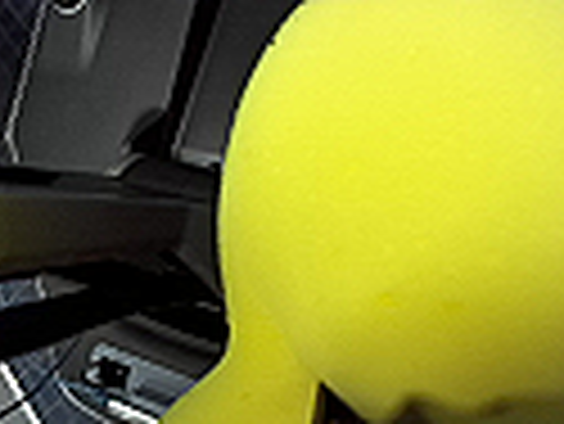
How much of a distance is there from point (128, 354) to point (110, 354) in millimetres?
24

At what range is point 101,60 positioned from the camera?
19.22 inches

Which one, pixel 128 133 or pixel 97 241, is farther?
pixel 128 133

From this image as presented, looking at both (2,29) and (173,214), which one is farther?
(2,29)

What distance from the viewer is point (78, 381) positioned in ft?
1.440

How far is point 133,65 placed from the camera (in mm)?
474

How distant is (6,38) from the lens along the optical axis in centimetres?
90.2

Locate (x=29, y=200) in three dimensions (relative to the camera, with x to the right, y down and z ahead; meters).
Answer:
(-0.090, -0.004, 0.142)

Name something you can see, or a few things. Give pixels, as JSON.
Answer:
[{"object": "bright yellow-green sponge", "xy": [453, 205]}]

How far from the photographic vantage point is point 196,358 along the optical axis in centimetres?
40.0

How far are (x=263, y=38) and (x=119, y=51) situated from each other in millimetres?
176

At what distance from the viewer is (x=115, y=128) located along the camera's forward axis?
0.474 meters

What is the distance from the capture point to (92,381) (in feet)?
1.424

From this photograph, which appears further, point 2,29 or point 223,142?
point 2,29

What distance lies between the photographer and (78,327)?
196 millimetres

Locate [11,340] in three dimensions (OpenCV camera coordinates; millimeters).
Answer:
(-111, 53, 162)

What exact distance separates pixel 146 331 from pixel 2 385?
710 millimetres

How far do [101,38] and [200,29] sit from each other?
0.127m
